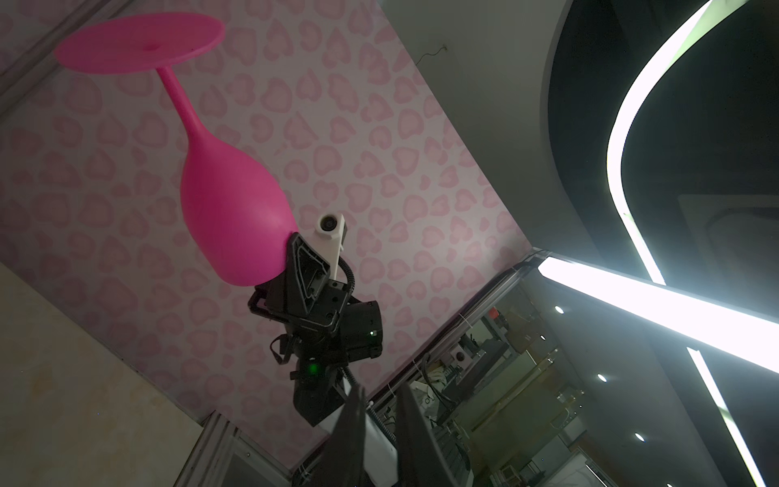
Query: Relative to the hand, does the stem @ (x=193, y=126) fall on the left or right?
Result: Left.
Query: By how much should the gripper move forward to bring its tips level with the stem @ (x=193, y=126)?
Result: 14.6 cm.
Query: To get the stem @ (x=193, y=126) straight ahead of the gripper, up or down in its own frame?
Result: Up.
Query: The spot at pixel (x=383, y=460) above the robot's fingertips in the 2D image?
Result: No.
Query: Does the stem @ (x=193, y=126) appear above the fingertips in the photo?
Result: Yes.
